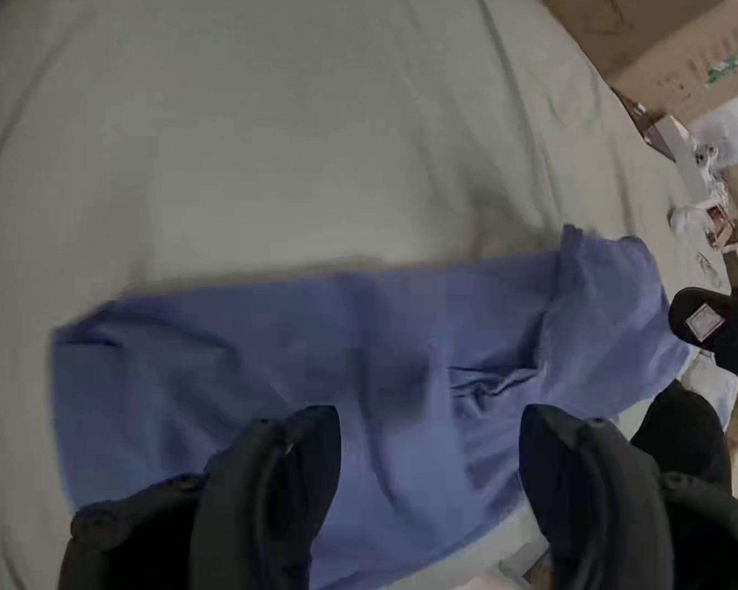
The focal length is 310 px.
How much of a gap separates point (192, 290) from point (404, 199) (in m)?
0.134

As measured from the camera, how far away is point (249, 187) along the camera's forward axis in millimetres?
163

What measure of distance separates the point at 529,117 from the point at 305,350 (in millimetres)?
311

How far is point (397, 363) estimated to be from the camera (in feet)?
0.518

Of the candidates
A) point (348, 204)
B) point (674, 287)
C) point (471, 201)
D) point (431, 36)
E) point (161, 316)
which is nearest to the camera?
point (161, 316)

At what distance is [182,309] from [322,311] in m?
0.070

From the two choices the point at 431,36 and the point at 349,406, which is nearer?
the point at 349,406

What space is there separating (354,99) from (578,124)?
31.2cm

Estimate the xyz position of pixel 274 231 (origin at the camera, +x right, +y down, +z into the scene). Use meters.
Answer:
(-0.051, -0.033, 0.162)

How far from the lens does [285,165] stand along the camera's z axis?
0.566 feet

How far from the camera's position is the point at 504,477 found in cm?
15.9

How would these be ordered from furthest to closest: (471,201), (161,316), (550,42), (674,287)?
(550,42) > (674,287) > (471,201) > (161,316)

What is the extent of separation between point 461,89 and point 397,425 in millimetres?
280

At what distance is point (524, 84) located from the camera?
11.08 inches

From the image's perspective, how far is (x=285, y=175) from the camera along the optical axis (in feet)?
0.562

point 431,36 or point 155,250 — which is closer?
point 155,250

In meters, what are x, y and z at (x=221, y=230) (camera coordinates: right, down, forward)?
(-0.079, -0.032, 0.154)

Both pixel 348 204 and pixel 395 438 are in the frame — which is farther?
pixel 348 204

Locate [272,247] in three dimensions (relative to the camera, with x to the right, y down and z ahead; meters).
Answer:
(-0.051, -0.024, 0.160)

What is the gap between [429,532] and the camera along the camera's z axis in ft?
0.469

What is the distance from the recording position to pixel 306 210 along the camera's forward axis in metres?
0.170

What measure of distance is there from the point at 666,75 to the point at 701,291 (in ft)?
2.463

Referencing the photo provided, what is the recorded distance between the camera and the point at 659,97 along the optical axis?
0.447 meters
